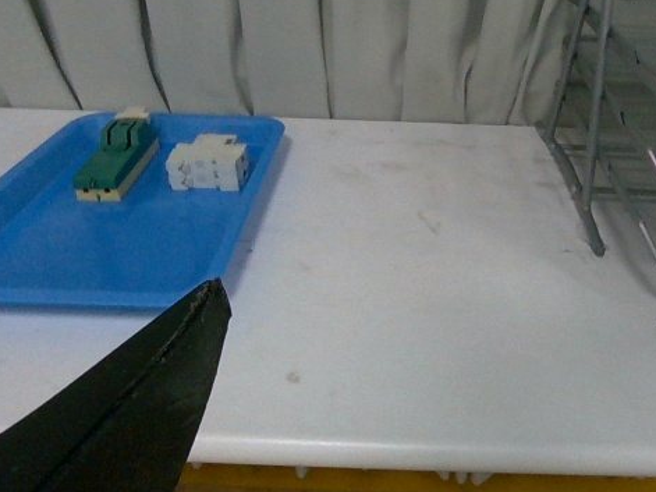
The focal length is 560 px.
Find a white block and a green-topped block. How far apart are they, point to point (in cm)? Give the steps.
White block: pixel (208, 165), depth ≈ 58.3 cm
Green-topped block: pixel (116, 162), depth ≈ 58.5 cm
Offset across the image ≈ 9.9 cm
Depth offset = 58.5 − 58.3 = 0.2 cm
Total distance = √(offset across the image² + depth offset²) = √(9.9² + 0.2²) = 9.9 cm
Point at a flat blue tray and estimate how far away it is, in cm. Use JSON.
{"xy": [35, 246], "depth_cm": 51.8}
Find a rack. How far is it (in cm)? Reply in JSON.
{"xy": [596, 103], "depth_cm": 52.7}
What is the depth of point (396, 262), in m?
0.513
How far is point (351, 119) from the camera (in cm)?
76.1
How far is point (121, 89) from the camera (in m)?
0.739
